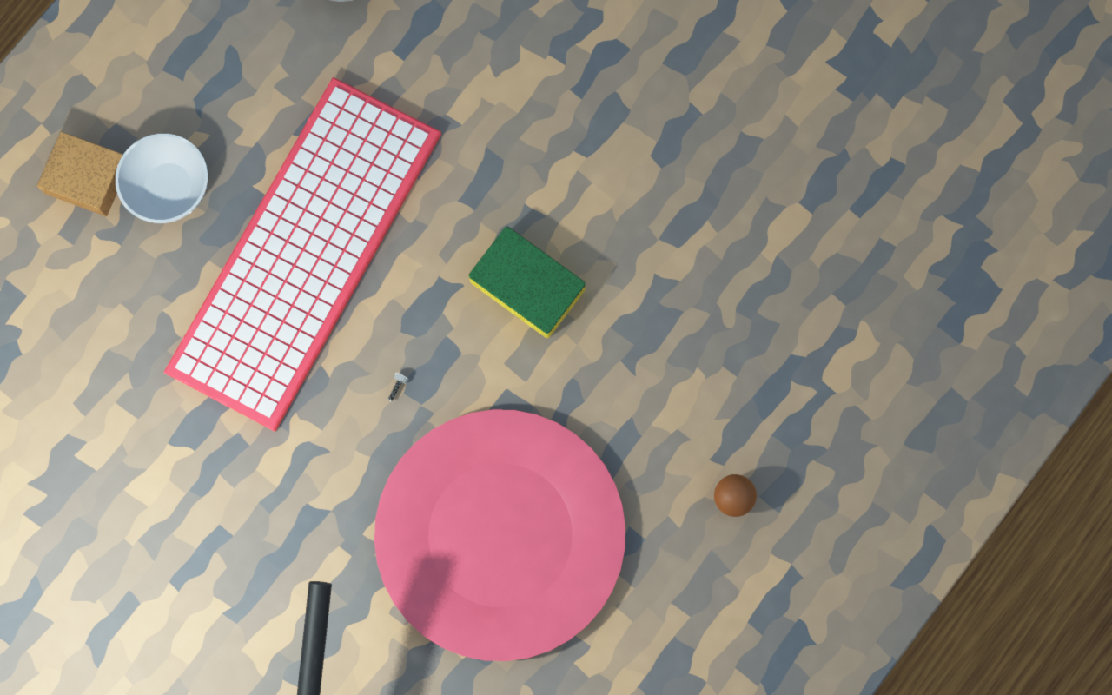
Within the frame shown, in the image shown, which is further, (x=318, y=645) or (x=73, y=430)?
(x=73, y=430)

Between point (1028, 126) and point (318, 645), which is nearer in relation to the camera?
point (318, 645)

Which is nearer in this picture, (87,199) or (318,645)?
(318,645)

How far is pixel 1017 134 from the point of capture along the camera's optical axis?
1936 mm

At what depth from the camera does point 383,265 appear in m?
1.92

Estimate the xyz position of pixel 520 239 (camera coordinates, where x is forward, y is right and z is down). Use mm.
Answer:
(1887, -36, -111)

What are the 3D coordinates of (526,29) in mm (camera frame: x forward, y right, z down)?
(1961, -31, -339)

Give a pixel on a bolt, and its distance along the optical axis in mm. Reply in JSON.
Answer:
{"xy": [397, 385], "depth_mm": 1882}

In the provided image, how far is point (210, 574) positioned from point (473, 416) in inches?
12.22

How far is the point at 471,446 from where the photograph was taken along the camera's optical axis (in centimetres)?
186.9

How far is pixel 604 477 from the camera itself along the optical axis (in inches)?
73.13

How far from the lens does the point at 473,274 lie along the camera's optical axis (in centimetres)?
188.1

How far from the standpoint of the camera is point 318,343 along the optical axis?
1886 mm

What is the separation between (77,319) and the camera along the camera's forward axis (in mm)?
1907

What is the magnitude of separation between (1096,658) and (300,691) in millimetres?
1397

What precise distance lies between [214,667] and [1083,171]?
1.03 metres

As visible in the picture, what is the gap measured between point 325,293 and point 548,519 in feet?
1.07

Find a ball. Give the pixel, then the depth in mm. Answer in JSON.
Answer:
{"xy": [735, 495], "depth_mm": 1826}

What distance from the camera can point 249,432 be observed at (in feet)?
6.18
